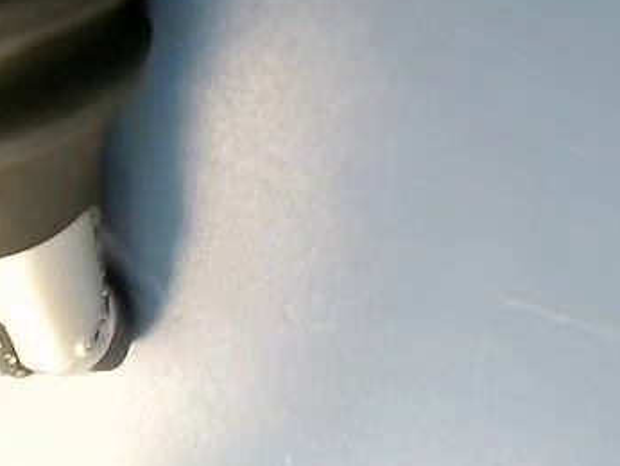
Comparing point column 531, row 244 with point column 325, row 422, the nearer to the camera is point column 531, row 244.
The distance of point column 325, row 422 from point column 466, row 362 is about one inch.
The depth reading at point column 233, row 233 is three inches.
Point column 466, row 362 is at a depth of three inches.
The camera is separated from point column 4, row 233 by three inches.
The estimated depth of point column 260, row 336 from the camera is four inches.
